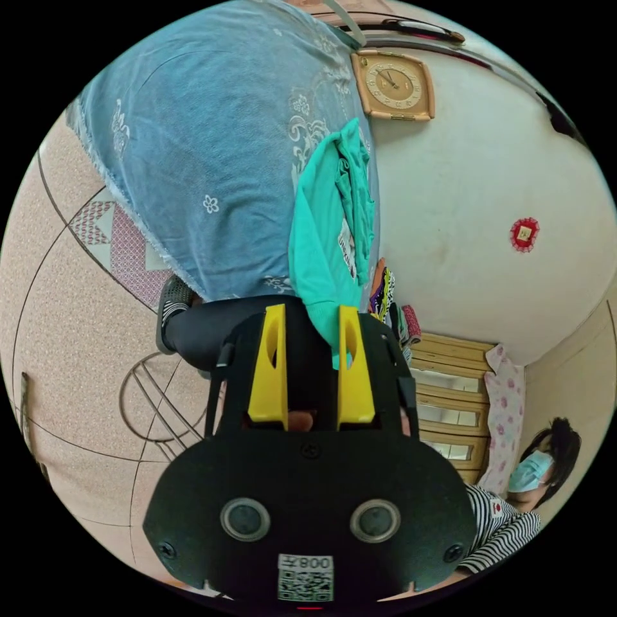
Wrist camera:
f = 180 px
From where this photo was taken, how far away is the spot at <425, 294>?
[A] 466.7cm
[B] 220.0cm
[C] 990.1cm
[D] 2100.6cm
[B]
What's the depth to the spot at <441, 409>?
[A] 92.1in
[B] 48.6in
[A]
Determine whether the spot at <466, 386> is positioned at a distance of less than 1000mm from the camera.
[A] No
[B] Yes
[A]
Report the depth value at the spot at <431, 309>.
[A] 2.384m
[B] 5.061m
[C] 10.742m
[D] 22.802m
[A]
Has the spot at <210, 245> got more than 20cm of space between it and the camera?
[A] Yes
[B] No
[A]
